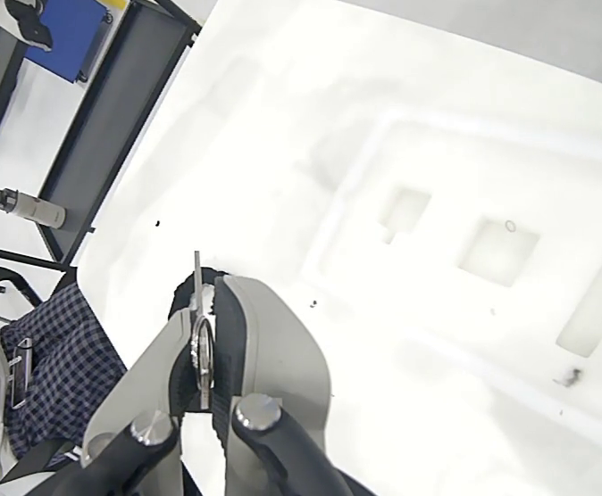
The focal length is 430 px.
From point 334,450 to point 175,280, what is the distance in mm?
336

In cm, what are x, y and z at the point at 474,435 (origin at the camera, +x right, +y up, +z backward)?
(15.6, -16.8, -39.0)

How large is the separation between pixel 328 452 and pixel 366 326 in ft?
0.471

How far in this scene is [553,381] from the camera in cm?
34.5

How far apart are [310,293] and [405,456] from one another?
0.656 feet

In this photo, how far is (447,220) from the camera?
427 mm

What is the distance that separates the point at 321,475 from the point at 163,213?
0.652m

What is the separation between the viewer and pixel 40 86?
2489mm

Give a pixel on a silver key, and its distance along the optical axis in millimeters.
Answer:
(198,321), 114 millimeters

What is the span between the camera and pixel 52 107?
230.9 centimetres

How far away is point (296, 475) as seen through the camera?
6.9cm

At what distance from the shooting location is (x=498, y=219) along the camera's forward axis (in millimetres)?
405

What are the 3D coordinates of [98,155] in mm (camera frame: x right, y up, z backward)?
(-602, 283, -1223)

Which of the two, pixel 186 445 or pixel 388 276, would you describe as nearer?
pixel 388 276

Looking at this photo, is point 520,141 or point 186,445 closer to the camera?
point 520,141

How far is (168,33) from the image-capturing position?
1.170 m

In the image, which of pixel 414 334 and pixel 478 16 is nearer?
pixel 414 334

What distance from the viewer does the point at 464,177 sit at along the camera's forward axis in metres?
0.430
